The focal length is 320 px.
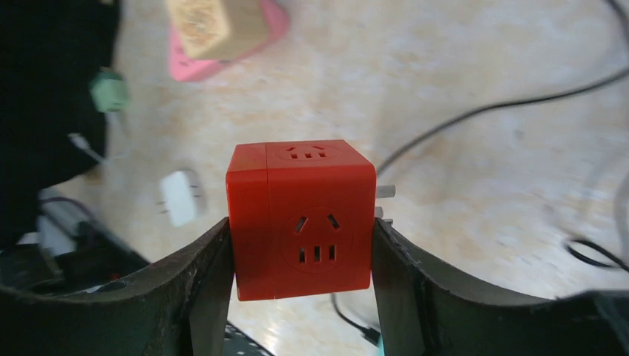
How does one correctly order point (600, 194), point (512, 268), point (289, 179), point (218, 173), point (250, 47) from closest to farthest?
point (289, 179), point (600, 194), point (512, 268), point (250, 47), point (218, 173)

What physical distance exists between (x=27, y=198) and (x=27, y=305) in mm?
521

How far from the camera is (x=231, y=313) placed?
1.303 ft

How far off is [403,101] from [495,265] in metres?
0.15

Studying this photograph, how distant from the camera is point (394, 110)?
273 mm

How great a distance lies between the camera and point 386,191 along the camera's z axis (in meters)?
0.28

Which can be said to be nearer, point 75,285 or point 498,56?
point 498,56

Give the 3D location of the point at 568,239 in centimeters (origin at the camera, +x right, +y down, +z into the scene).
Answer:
(17.7, 4.1, 22.1)

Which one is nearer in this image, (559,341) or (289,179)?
(559,341)

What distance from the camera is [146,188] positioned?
46.0 centimetres

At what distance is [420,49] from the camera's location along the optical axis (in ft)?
0.85

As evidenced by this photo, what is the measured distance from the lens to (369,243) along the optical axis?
134mm

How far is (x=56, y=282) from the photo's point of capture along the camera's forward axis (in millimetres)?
421

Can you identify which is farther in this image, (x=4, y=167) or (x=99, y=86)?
(x=99, y=86)

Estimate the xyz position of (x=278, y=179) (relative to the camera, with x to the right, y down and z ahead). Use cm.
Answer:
(-1.4, 0.0, 12.0)

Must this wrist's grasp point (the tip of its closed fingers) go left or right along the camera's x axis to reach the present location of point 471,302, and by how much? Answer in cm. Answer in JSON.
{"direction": "right", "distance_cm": 3.5}

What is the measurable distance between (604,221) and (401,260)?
19.8 centimetres

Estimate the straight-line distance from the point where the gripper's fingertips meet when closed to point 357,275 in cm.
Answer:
3.2

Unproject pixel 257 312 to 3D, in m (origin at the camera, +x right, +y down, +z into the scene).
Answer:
(-0.067, 0.155, 0.374)

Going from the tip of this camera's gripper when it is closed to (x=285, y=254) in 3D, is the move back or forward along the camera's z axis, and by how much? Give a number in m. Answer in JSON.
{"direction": "back", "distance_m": 0.018}

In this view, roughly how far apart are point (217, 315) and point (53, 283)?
44.1 cm

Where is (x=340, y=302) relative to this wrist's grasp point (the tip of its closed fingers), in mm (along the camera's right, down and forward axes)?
(30, 101, 168)

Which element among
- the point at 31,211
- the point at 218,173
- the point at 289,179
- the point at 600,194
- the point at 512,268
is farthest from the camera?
the point at 31,211

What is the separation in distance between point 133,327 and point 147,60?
0.46m

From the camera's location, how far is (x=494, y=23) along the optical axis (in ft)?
0.76

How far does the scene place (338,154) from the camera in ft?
0.46

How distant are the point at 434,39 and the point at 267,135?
183 millimetres
